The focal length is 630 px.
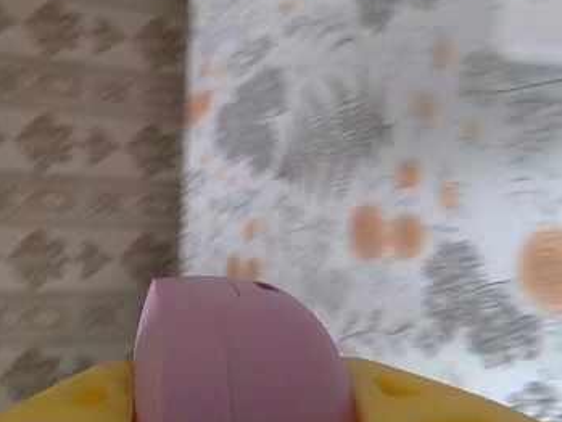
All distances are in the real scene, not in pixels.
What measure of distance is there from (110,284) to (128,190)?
0.392ft

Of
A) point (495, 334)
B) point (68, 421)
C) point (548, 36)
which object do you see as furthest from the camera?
point (495, 334)

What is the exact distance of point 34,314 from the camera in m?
0.745

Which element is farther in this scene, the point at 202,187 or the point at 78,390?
the point at 202,187

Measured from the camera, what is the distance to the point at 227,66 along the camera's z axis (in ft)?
2.155

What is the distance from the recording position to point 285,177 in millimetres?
544

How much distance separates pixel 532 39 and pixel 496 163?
0.234ft

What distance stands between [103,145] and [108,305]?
0.201m

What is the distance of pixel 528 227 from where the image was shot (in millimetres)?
329

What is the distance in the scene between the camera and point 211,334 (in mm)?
81

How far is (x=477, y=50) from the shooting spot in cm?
35.8

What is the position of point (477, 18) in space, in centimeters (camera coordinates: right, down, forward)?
(11.2, -11.0, 35.8)

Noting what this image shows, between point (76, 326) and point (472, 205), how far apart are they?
1.844 feet

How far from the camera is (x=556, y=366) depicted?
316mm

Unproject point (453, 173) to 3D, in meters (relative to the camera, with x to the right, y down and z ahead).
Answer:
(0.100, -0.023, 0.374)

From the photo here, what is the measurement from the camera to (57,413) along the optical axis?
0.250 ft

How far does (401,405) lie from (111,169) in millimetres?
746

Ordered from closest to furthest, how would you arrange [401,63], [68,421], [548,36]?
[68,421] < [548,36] < [401,63]

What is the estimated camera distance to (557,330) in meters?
0.315

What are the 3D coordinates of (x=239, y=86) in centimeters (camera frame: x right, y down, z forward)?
(-4.3, -12.7, 63.1)

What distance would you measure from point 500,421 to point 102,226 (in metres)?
0.749

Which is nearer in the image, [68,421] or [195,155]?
[68,421]

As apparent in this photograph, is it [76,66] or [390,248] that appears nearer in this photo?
[390,248]
